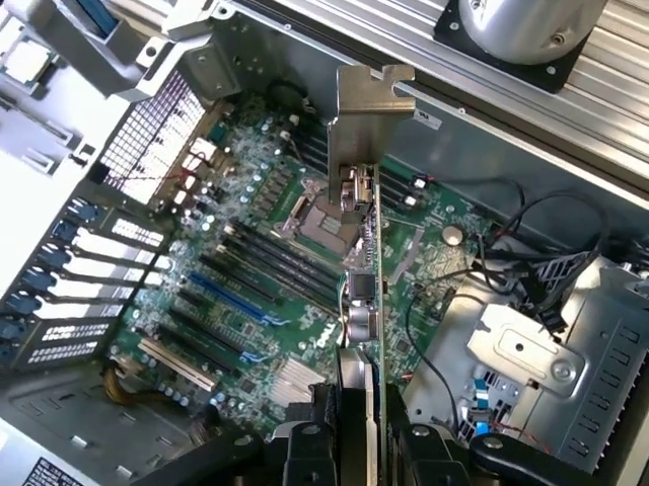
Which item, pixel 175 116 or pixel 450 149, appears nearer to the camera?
pixel 450 149

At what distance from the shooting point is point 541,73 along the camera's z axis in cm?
44.5

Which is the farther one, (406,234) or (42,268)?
(406,234)

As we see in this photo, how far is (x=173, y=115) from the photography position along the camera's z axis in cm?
35.5

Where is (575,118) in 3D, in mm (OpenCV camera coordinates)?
(282, -144, 442)

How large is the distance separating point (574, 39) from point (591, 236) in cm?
23.7

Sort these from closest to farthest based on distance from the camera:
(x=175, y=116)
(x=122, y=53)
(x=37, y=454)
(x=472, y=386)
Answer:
(x=37, y=454), (x=175, y=116), (x=472, y=386), (x=122, y=53)

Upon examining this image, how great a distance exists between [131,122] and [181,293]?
0.588 feet

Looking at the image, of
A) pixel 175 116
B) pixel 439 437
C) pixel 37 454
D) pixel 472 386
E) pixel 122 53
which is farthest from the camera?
pixel 122 53

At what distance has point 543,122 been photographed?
444mm

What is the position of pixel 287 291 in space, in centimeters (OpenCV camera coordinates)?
(-3.7, 4.4, 40.5)

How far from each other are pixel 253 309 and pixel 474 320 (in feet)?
0.733

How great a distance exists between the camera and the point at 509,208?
0.380 meters

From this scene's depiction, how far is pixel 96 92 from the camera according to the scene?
18.42 inches

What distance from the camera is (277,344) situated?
399mm

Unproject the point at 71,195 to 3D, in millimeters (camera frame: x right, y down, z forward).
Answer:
(-177, -36, 277)

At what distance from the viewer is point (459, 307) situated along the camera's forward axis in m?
0.404

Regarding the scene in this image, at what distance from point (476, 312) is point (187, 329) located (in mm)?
295

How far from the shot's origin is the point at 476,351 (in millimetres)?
310

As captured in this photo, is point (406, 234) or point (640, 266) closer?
point (640, 266)

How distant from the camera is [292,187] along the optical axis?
424 mm

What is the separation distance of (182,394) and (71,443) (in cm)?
13.0

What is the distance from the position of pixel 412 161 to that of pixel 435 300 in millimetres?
141
